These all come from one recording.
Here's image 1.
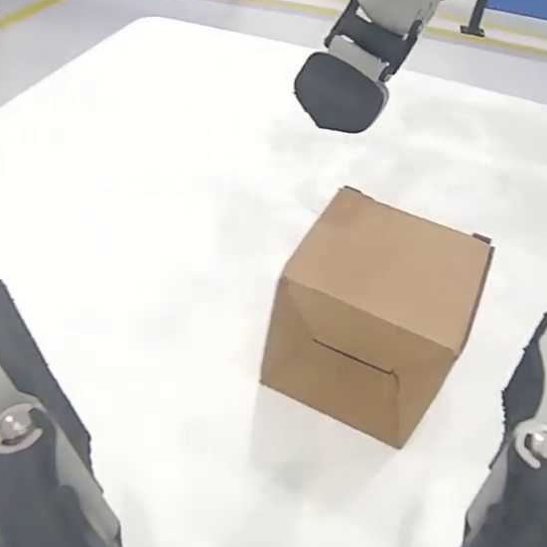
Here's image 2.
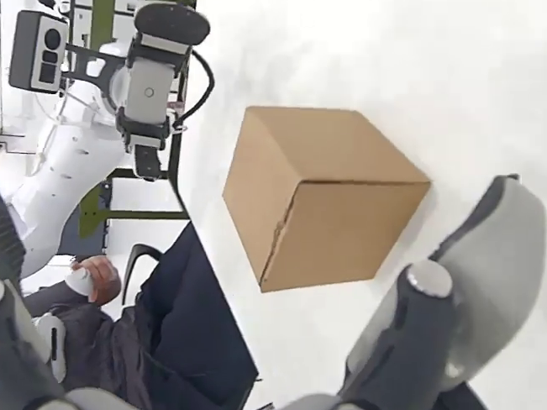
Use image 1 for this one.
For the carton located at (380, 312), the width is 7.9cm.
